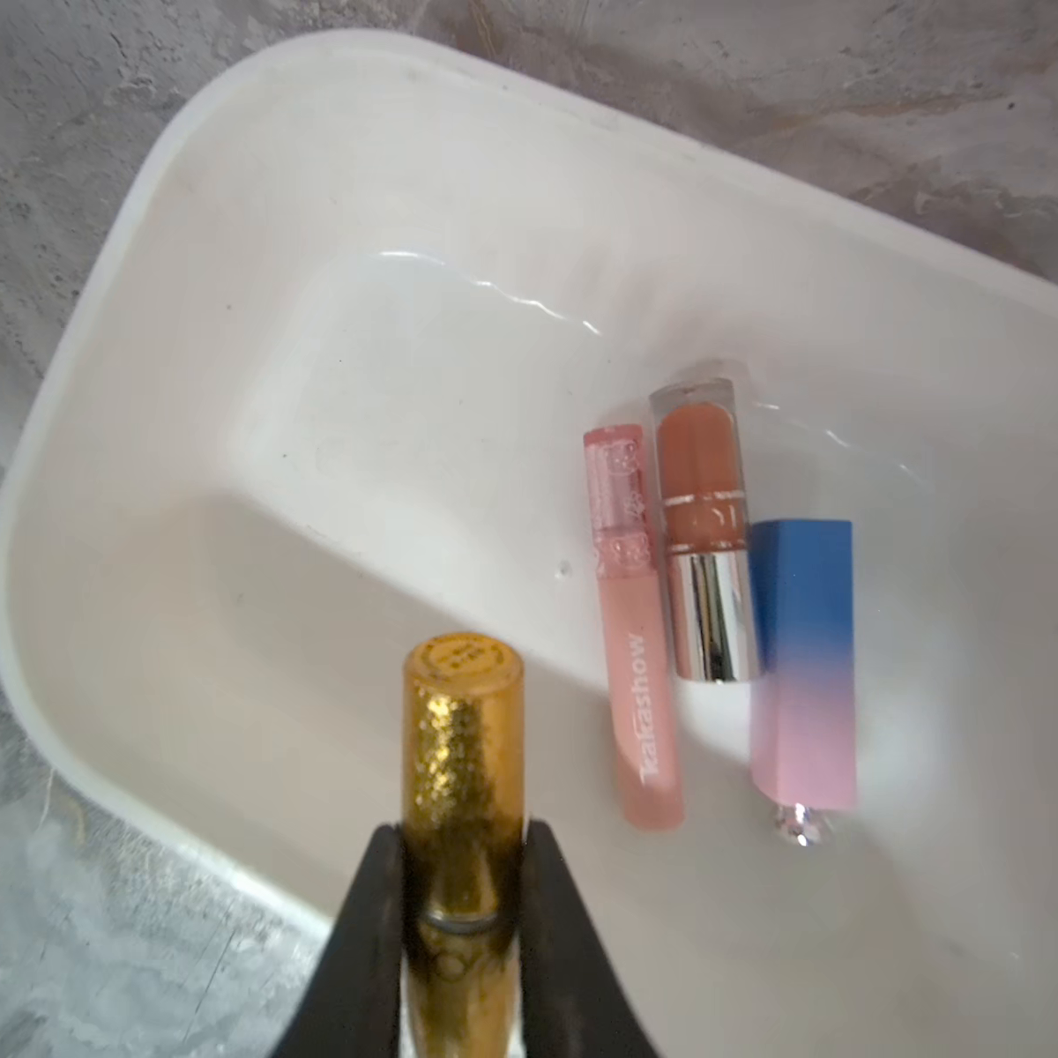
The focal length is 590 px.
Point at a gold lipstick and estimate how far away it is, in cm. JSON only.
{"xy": [459, 828], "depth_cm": 8.0}
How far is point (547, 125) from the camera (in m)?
0.140
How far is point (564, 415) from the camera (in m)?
0.183
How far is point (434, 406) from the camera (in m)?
0.187
